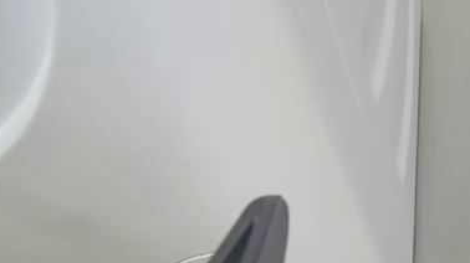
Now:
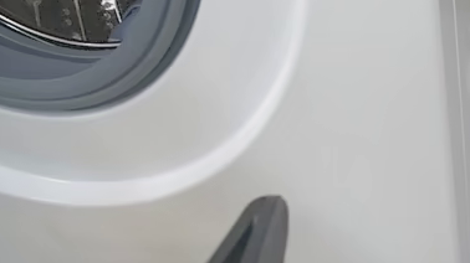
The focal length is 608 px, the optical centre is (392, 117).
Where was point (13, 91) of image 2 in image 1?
out of view
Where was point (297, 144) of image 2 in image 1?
[107, 89]
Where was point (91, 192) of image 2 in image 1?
out of view
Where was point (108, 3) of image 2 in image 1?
out of view
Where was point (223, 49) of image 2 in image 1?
out of view
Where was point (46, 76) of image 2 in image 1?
out of view
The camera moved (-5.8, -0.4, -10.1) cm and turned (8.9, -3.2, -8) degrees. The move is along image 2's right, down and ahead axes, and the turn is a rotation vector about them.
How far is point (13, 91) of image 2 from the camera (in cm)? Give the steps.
Match in image 1: out of view, so can't triangulate
Depth by eye ≈ 43.8 cm
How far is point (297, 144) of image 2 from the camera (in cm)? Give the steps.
Match in image 1: (107, 89)
Lens distortion: small
With the camera's turn undone = (107, 89) rotated by (-8.9, 3.2, 8) degrees = (147, 147)
Disparity in x = 147 − 297 = -150 px
Pixels from centre = 147 − 392 = -245 px
Depth = (focal length × move right − pixels from centre × move ahead) / disparity = (608 × (-5.8) − (-245) × (-10.1)) / (-150) = (-3526.4 − 2474.5) / (-150) = -6000.9 / (-150) = 40.0 cm
